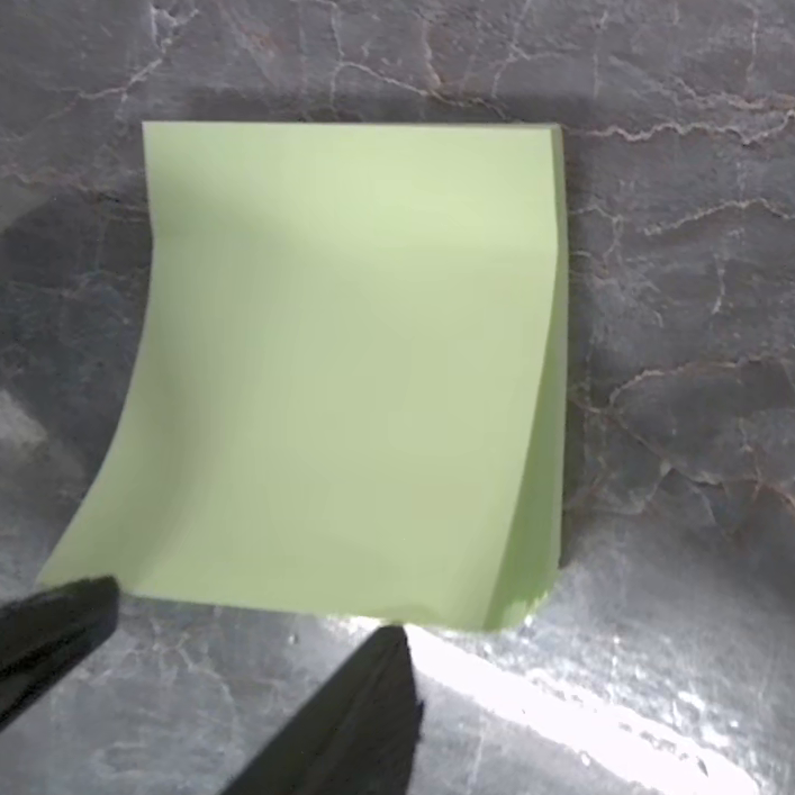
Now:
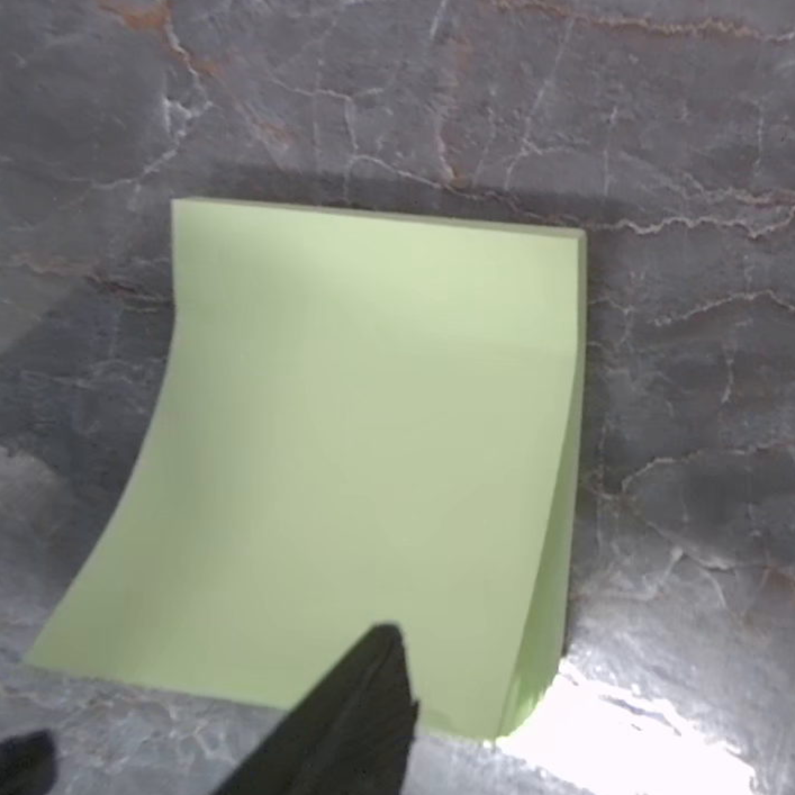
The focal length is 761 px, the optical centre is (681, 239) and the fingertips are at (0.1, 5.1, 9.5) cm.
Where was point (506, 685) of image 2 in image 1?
[489, 596]
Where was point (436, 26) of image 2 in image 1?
out of view
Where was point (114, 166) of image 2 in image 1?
[101, 76]
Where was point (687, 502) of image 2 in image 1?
[676, 415]
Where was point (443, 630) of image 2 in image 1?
[426, 540]
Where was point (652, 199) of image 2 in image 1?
[642, 105]
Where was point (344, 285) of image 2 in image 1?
[324, 197]
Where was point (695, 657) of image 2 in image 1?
[683, 574]
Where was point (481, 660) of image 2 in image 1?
[464, 571]
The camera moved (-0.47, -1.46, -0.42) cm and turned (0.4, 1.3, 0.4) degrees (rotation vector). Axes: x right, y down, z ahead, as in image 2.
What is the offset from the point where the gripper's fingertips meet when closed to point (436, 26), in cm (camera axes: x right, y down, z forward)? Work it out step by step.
In image 1: out of view, so can't triangulate
Depth by eye ≈ 14.5 cm
Right of the camera ≈ -4.7 cm
Down from the camera ≈ -3.8 cm
Offset = (right, down, depth) − fingertips = (-4.7, -3.8, 14.5) − (0.1, 5.1, 9.5) = (-4.8, -8.9, 5.0) cm
Is that point where the fingertips would close? no
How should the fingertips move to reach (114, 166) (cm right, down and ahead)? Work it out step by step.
In image 1: (101, 76)
Lens distortion: small
Corrected for the turn = (101, 76) rotated by (-0.4, -1.3, -0.4) degrees = (73, 83)
Disparity in y = 83 − 166 = -83 px
Pixels from centre = 83 − 239 = -156 px
Depth = (focal length × move down − pixels from centre × move ahead) ÷ disparity = (761 × (-1.46) − (-156) × (-0.42)) ÷ (-83) = (-1111.06 − 65.52) ÷ (-83) = -1176.58 ÷ (-83) = 14.2 cm
Right of the camera = (x − centre x) × depth ÷ focal length = (114 − 681) × 14.2 ÷ 761 = -10.6 cm
Down from the camera = (y − centre y) × depth ÷ focal length = (166 − 239) × 14.2 ÷ 761 = -1.4 cm
Offset = (right, down, depth) − fingertips = (-10.6, -1.4, 14.2) − (0.1, 5.1, 9.5) = (-10.7, -6.5, 4.7) cm
Is that point where the fingertips would close? no
